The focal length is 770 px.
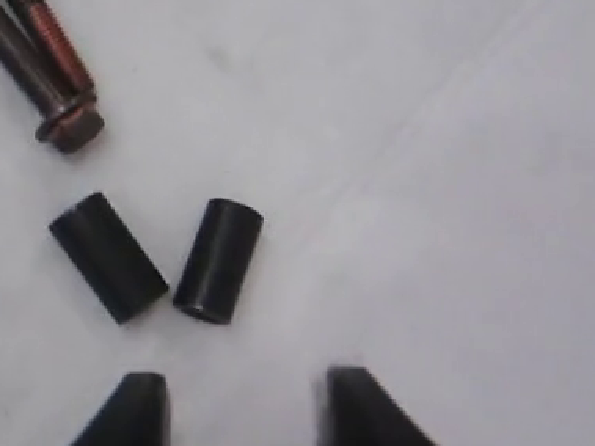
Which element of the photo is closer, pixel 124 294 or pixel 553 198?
pixel 124 294

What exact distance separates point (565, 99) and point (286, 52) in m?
0.116

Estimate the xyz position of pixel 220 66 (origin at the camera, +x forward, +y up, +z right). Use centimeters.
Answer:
(24.5, 5.0, -2.5)

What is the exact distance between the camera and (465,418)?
10.34 inches

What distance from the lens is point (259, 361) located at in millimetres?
236

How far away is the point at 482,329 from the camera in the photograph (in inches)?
10.67

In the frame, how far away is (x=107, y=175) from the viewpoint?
8.86 inches

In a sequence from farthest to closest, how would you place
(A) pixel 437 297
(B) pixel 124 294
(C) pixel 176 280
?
(A) pixel 437 297 → (C) pixel 176 280 → (B) pixel 124 294

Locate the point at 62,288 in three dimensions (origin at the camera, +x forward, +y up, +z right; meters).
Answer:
(0.215, -0.019, -0.067)

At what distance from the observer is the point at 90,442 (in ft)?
0.308

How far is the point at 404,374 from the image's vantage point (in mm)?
256

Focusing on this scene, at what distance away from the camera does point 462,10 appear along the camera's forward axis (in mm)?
288

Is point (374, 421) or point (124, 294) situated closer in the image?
point (374, 421)

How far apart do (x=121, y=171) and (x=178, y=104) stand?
2.9cm

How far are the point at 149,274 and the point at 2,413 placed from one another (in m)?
0.054

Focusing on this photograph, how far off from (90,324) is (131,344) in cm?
1.3

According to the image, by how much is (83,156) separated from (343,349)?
0.332ft

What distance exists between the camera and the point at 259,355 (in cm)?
23.6

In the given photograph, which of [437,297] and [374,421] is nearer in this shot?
[374,421]

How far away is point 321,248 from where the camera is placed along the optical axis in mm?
250

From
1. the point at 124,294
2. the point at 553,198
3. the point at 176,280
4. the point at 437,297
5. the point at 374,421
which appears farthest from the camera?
the point at 553,198

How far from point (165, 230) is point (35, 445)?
7.0 centimetres

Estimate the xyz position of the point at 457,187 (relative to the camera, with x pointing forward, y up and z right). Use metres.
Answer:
(0.276, 0.013, 0.056)
